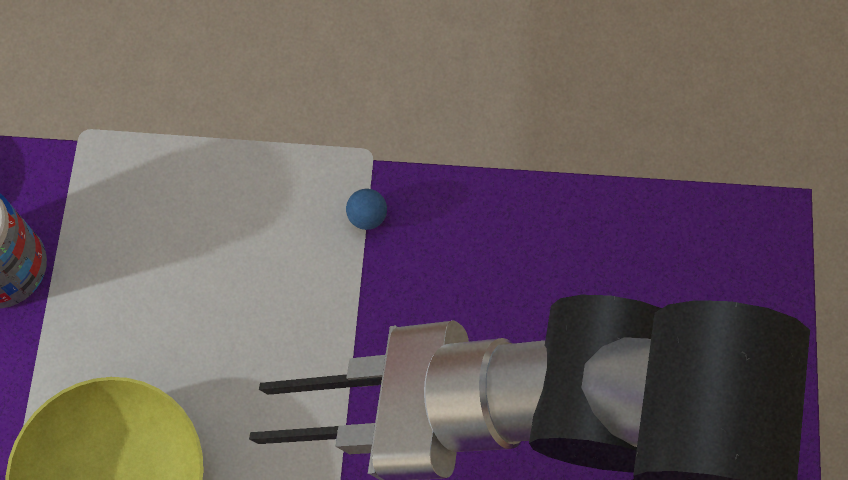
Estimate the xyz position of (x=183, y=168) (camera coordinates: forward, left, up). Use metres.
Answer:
(1.262, 0.240, 0.071)

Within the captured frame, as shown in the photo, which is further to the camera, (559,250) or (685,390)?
(559,250)

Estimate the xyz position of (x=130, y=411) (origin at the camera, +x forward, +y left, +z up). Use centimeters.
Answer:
(116.0, 26.9, -15.7)

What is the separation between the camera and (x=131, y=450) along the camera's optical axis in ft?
3.811

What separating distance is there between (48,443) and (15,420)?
0.054 metres

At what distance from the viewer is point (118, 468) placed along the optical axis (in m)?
1.156

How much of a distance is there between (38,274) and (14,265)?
5.6 centimetres

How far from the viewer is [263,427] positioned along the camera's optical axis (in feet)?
3.845

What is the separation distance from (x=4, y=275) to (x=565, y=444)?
23.63 inches

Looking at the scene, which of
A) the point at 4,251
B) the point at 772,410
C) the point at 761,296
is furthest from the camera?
the point at 761,296

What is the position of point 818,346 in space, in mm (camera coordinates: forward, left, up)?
(2104, -657, -177)

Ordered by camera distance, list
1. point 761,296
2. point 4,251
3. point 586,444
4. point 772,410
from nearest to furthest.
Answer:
point 772,410, point 586,444, point 4,251, point 761,296

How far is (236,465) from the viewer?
1160 mm

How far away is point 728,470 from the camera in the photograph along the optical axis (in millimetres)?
638

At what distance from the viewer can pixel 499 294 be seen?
1215 millimetres

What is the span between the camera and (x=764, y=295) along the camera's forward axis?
1.213 m

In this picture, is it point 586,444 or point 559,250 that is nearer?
point 586,444

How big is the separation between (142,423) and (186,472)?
65 millimetres

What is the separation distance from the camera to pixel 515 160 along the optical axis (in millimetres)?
2223

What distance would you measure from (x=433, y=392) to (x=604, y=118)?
1479 millimetres

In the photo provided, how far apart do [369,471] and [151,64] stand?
61.75 inches

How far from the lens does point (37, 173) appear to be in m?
1.262
